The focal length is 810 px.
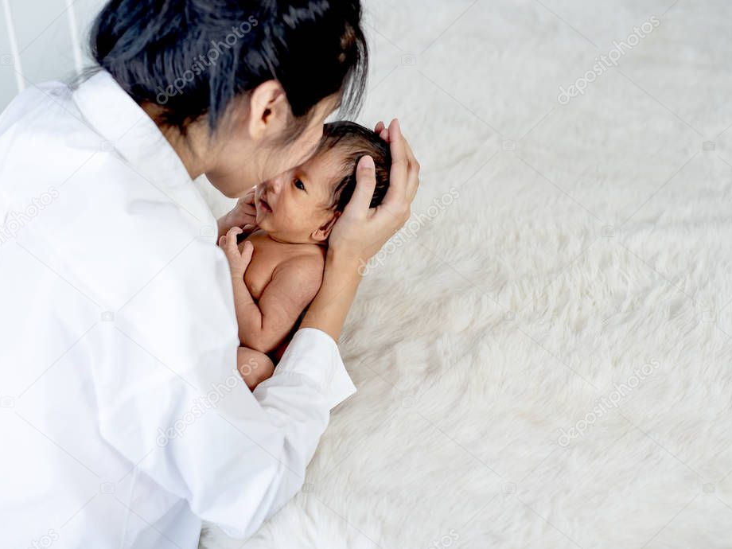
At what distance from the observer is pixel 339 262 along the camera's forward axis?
1077 millimetres

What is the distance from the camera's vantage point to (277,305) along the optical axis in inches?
42.5

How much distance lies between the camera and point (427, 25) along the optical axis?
69.3 inches

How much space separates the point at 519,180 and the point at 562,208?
99 mm

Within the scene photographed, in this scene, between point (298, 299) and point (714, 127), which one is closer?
point (298, 299)

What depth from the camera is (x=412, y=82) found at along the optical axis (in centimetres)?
159

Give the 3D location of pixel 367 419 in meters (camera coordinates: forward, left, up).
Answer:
(0.97, 0.00, -0.18)

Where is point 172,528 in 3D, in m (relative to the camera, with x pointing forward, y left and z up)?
(0.91, 0.22, -0.29)

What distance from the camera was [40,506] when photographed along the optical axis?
81cm

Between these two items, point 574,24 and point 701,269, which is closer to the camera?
point 701,269

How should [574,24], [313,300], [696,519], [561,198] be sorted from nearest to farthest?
[696,519]
[313,300]
[561,198]
[574,24]

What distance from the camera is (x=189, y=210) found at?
2.78ft

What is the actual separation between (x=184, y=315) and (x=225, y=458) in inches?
6.0

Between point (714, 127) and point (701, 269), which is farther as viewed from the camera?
point (714, 127)

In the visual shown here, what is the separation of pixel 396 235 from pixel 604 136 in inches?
18.7

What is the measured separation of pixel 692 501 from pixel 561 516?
16cm

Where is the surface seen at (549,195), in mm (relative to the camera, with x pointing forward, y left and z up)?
(1315, -299, 129)

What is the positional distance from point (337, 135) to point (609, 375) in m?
0.48

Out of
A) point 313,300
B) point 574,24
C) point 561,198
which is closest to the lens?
point 313,300

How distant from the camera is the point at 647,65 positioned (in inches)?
65.1

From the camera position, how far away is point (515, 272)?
1167 millimetres

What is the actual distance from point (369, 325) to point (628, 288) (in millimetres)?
368

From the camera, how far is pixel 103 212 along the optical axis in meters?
0.74
